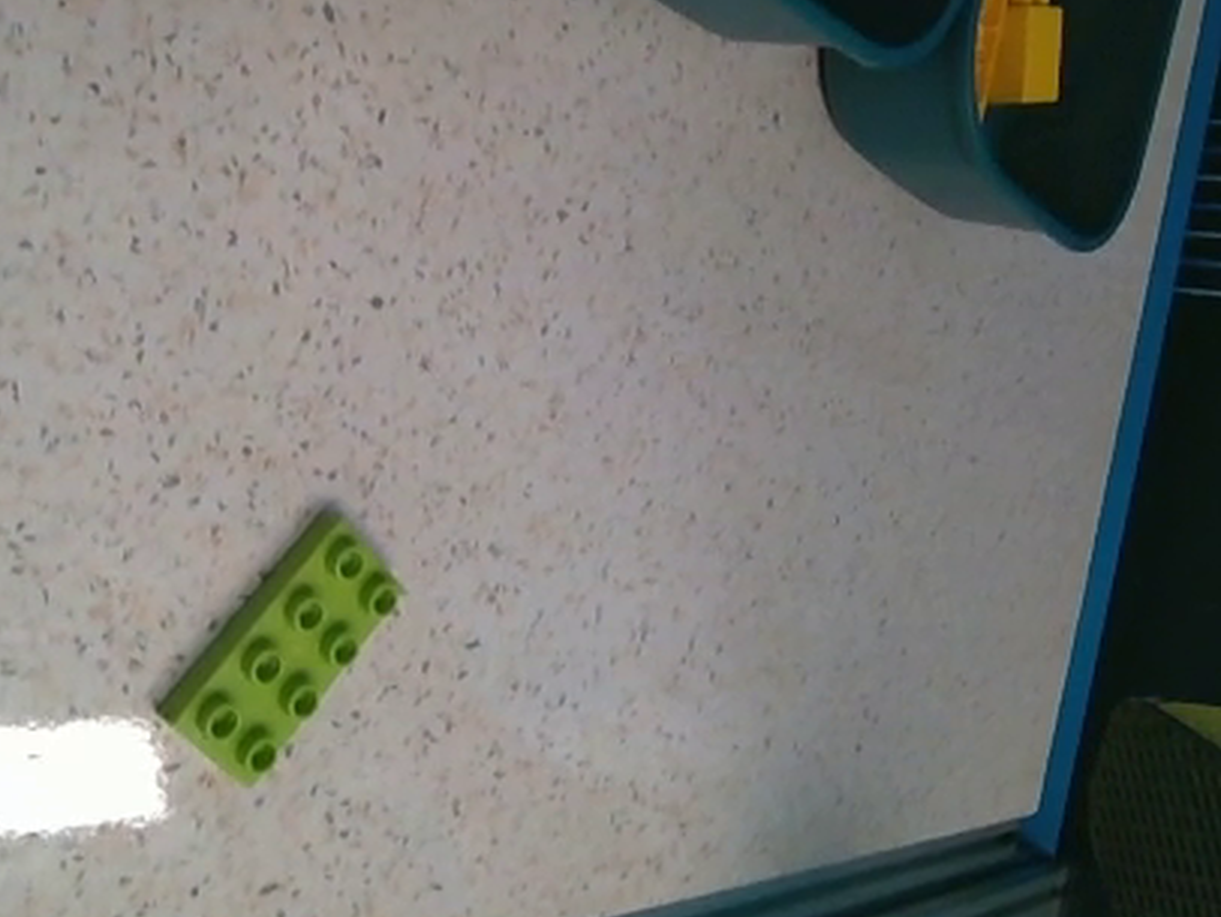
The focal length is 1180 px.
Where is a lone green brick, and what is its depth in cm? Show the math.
Position in the image: (281, 650)
Opposite edges: (202, 751), (372, 544)
Span in the image = sqrt((372 - 202)^2 + (751 - 544)^2) = 268 px
Actual span: about 6.4 cm
Distance = focal length * actual span / span in the image = 1180 * 6.4 / 268 = 28.2 cm
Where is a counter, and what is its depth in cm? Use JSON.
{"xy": [7, 151], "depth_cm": 24.0}
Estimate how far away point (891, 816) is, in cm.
54.8
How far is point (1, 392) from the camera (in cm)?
24.5
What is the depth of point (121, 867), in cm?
27.8
